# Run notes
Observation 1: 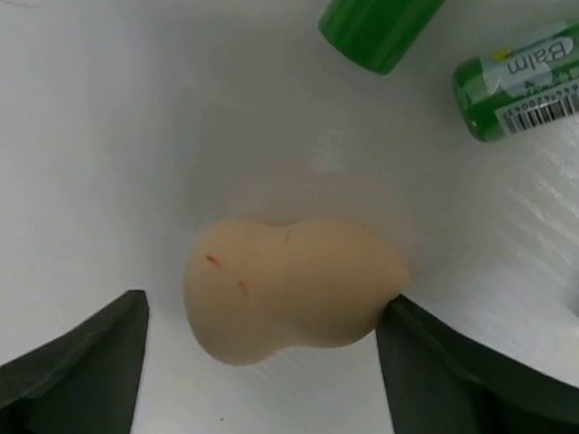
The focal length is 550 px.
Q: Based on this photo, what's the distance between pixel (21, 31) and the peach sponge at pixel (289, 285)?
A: approx. 10.4 cm
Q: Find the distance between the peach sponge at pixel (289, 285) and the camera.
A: approx. 12.7 cm
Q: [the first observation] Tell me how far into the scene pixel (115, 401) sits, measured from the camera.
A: approx. 11.4 cm
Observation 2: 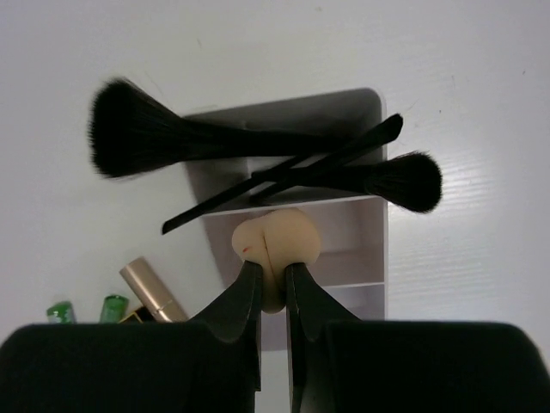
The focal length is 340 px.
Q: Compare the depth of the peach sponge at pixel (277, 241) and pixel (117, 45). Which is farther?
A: pixel (117, 45)
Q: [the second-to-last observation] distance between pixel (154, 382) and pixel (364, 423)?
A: approx. 8.0 cm
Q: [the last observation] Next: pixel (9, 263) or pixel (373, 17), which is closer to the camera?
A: pixel (373, 17)
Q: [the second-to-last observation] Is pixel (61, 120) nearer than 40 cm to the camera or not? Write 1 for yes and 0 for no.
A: 1
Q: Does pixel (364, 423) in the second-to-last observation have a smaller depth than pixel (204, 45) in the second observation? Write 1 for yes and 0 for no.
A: 1
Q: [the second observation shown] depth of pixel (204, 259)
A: approx. 29.5 cm
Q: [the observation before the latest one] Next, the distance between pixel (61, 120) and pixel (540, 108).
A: approx. 12.9 cm
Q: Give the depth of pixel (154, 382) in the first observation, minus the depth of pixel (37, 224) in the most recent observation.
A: -10.9 cm
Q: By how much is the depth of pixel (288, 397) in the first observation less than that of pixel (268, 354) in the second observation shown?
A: 10.8 cm
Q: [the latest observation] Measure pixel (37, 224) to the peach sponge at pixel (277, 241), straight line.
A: approx. 28.8 cm
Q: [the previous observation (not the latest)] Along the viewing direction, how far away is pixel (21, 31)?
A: approx. 14.9 cm
